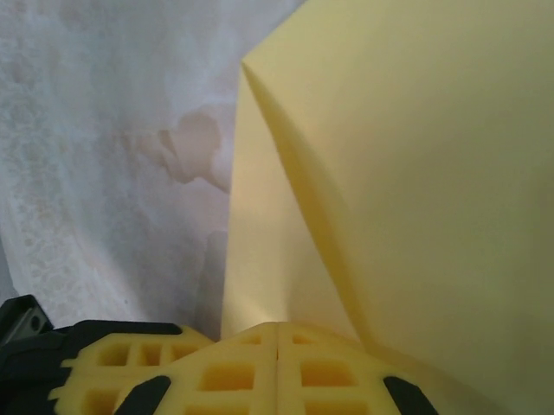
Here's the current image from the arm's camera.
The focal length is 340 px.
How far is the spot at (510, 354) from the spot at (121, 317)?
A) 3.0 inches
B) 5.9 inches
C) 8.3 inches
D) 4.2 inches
C
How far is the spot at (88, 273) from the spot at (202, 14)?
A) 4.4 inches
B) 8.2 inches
B
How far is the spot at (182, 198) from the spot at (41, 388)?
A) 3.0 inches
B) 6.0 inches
A
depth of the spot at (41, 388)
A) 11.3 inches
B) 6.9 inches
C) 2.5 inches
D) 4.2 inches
D
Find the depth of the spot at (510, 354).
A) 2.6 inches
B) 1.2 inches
A
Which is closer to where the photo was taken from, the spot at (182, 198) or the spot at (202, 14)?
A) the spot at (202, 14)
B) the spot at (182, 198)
A
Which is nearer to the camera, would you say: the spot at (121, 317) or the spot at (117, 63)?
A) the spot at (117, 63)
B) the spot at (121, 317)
A
